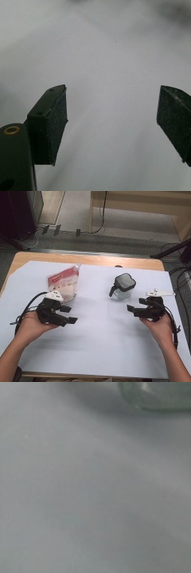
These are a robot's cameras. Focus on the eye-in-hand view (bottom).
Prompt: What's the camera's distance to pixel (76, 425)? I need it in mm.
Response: 190 millimetres from the camera.

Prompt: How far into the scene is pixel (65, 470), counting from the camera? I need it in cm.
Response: The camera is 17.9 centimetres from pixel (65, 470).

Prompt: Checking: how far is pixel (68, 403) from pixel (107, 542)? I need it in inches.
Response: My estimate is 2.9 inches.

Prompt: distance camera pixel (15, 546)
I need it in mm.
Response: It's roughly 167 millimetres from the lens.

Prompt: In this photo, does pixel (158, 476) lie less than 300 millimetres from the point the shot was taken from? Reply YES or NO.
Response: YES

